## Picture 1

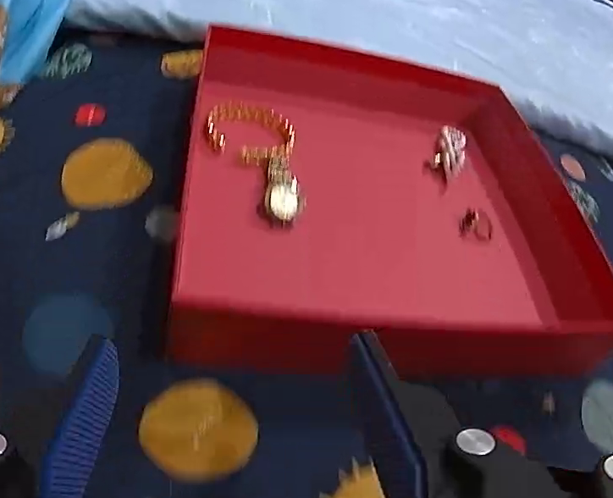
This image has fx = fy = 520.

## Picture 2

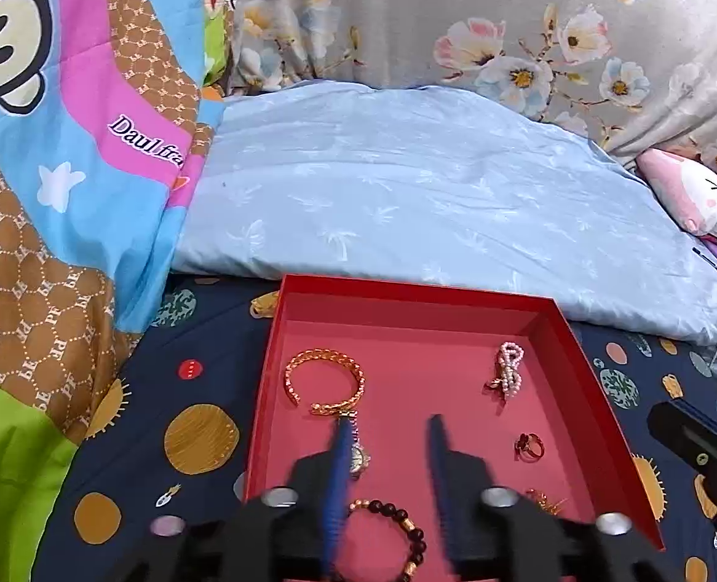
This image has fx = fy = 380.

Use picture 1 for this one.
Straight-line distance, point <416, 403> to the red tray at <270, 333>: 11.0 centimeters.
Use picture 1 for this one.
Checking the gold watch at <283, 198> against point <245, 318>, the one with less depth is point <245, 318>.
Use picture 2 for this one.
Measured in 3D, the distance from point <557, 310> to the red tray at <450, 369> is 11.3 centimeters.
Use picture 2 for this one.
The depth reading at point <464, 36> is 81.9 centimeters.
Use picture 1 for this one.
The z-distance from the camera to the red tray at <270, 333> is 20.0 centimeters.
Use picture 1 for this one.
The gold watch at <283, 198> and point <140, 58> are 18.7 centimeters apart.
